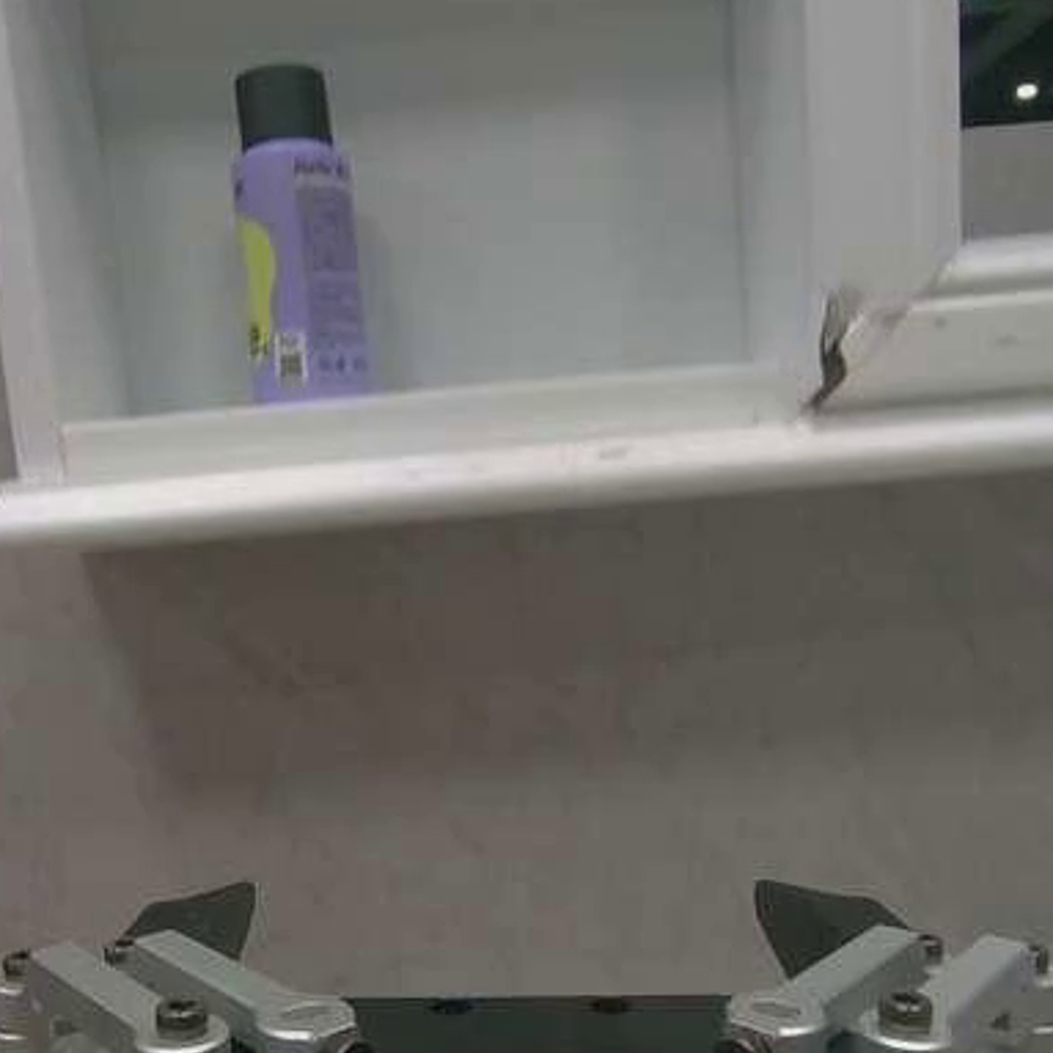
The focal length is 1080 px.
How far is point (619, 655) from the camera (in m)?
0.47
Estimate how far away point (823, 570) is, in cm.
46.4
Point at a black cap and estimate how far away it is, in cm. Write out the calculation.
Pixel: (284, 97)
Edges: (237, 109), (324, 101)
Span in pixels = sqrt((324 - 237)^2 + (109 - 101)^2) = 87 px
Physical span: about 3.2 cm
Distance from the camera = focal length * physical span / span in pixels = 1080 * 3.2 / 87 = 39.7 cm
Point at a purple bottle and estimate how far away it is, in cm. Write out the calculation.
Pixel: (290, 180)
Edges: (241, 238), (353, 226)
Span in pixels = sqrt((353 - 241)^2 + (238 - 226)^2) = 113 px
Physical span: about 4.1 cm
Distance from the camera = focal length * physical span / span in pixels = 1080 * 4.1 / 113 = 39.2 cm
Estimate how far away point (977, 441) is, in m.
0.34
